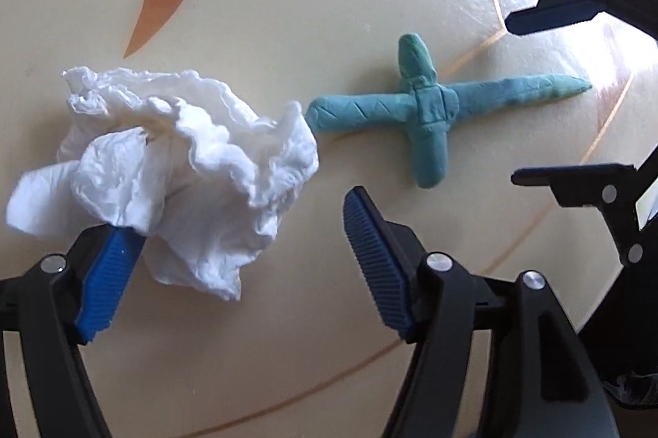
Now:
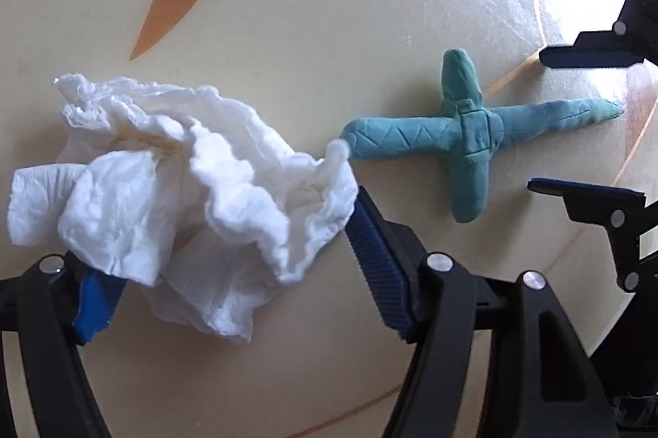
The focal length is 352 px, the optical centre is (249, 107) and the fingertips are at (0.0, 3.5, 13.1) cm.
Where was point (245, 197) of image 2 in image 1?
[221, 149]
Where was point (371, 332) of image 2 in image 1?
[354, 294]
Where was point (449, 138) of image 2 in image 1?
[405, 110]
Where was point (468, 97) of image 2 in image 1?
[421, 74]
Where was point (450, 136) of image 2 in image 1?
[406, 108]
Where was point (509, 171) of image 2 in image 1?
[473, 143]
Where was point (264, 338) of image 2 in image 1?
[253, 300]
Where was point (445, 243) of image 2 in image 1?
[416, 212]
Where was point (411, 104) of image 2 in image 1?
[373, 85]
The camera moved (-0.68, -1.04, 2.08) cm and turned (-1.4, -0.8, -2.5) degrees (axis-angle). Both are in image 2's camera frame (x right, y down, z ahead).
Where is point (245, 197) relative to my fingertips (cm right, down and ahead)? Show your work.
Same point in image 1: (221, 149)
Lens distortion: small
With the camera's turn undone = (221, 149) rotated by (1.4, 0.8, 2.5) degrees = (224, 139)
Parallax in y = 139 − 197 = -58 px
Pixels from centre = 139 − 107 = 32 px
Depth = (focal length × move down − pixels from centre × move ahead) ÷ parallax = (352 × (-1.04) − 32 × 2.08) ÷ (-58) = (-366.08 − 66.56) ÷ (-58) = -432.64 ÷ (-58) = 7.5 cm
Right of the camera = (x − centre x) × depth ÷ focal length = (245 − 249) × 7.5 ÷ 352 = -0.1 cm
Down from the camera = (y − centre y) × depth ÷ focal length = (197 − 107) × 7.5 ÷ 352 = 1.9 cm
Offset = (right, down, depth) − fingertips = (-0.1, 1.9, 7.5) − (0.0, 3.5, 13.1) = (-0.1, -1.6, -5.6) cm
Is that point where the fingertips would close? no
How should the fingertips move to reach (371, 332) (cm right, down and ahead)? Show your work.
Same point in image 1: (354, 294)
Lens distortion: too large to triangulate
Depth by eye ≈ 11.3 cm
Right of the camera ≈ 4.9 cm
Down from the camera ≈ 9.0 cm
Offset = (right, down, depth) − fingertips = (4.9, 9.0, 11.3) − (0.0, 3.5, 13.1) = (4.9, 5.5, -1.8) cm
Is that point where the fingertips would close? no
